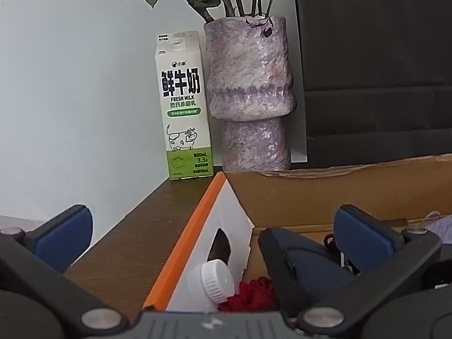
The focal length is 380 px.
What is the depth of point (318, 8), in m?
0.516
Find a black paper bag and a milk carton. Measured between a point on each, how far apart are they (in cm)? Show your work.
Black paper bag: pixel (382, 21), depth ≈ 49.5 cm
Milk carton: pixel (181, 83), depth ≈ 59.1 cm
Gap in the image plane ≈ 30.3 cm
Depth gap = 59.1 - 49.5 = 9.6 cm
Distance = √(gap in the image plane² + depth gap²) = √(30.3² + 9.6²) = 31.8 cm
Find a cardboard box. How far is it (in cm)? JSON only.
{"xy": [398, 192], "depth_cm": 34.9}
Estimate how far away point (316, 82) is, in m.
0.525
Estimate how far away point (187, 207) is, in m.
0.491
